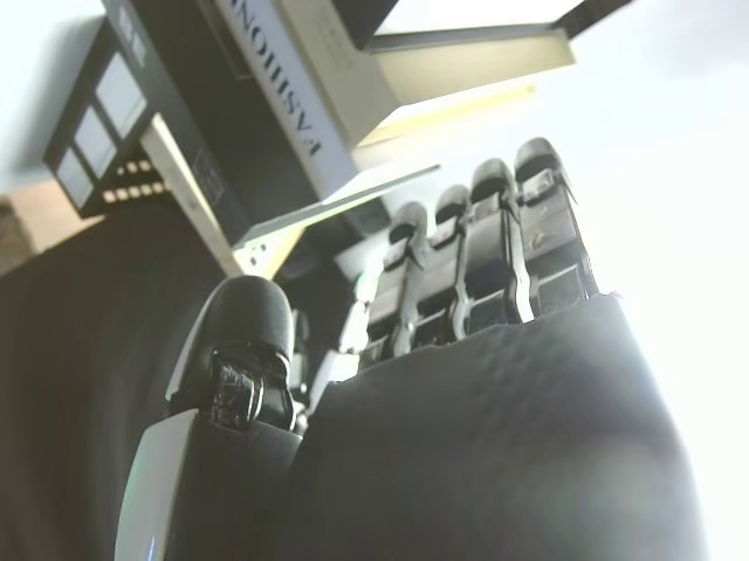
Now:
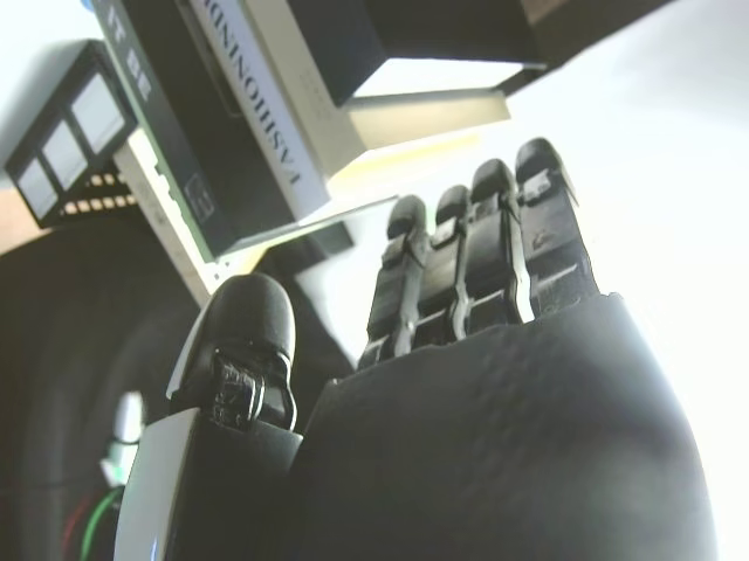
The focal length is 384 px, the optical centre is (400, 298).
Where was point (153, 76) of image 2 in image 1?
[146, 36]
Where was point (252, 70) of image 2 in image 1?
[258, 19]
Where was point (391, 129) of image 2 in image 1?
[429, 76]
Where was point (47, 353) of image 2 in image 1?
[106, 338]
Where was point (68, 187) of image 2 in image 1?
[101, 176]
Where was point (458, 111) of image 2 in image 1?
[512, 53]
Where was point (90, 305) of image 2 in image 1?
[143, 291]
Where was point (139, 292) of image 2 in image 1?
[188, 277]
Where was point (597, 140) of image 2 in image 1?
[678, 86]
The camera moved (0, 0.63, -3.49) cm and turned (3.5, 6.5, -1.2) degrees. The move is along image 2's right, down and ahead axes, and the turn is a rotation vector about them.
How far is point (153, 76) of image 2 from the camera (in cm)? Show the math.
In image 1: (146, 36)
Lens distortion: small
Corrected for the turn = (146, 36) rotated by (-3.5, -6.5, 1.2) degrees = (96, 43)
Shift in x = 96 - 153 = -57 px
Pixels from centre = 96 - 400 = -304 px
Depth = (focal length × move right - pixels from centre × move ahead) / shift = (384 × 0 - (-304) × (-3.49)) / (-57) = (0 - 1060.96) / (-57) = -1060.96 / (-57) = 18.6 cm
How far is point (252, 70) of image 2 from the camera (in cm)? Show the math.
In image 1: (258, 19)
Lens distortion: small
Corrected for the turn = (258, 19) rotated by (-3.5, -6.5, 1.2) degrees = (219, 38)
Shift in x = 219 - 252 = -33 px
Pixels from centre = 219 - 400 = -181 px
Depth = (focal length × move right - pixels from centre × move ahead) / shift = (384 × 0 - (-181) × (-3.49)) / (-33) = (0 - 631.69) / (-33) = -631.69 / (-33) = 19.1 cm
